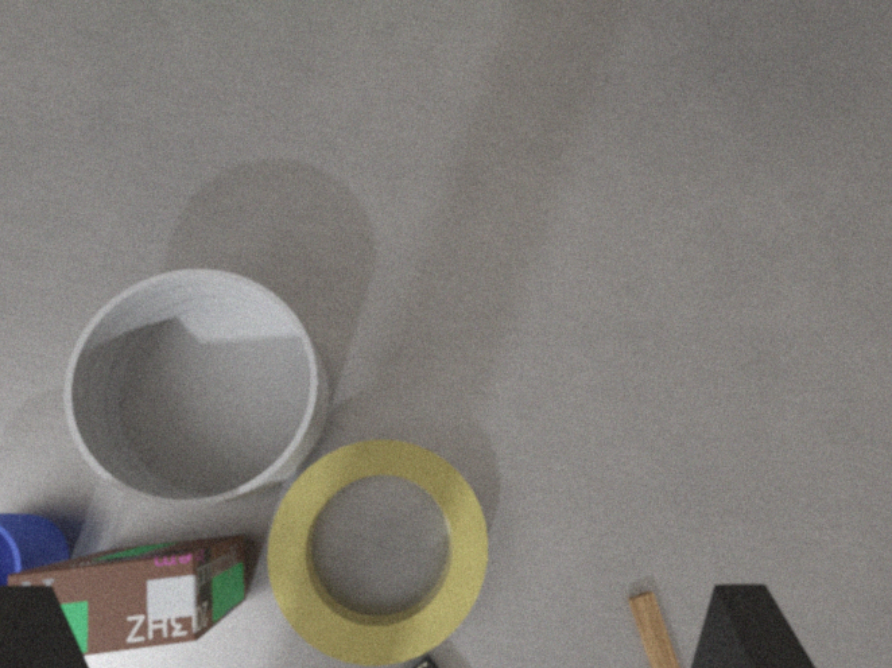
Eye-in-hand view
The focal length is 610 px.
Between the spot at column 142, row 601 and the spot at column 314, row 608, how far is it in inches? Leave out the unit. 3.4
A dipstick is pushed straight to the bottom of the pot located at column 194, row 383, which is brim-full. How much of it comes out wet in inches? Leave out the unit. 2.0
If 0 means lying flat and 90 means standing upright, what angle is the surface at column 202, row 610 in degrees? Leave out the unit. 89
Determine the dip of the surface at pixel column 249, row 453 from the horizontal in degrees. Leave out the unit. 0
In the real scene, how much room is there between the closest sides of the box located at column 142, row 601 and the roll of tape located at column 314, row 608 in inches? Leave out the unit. 0.6
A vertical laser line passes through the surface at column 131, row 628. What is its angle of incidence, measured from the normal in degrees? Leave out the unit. 0
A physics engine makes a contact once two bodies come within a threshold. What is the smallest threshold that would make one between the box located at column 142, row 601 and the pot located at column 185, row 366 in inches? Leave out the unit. 0.7
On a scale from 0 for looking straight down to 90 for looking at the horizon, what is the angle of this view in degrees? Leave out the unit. 14
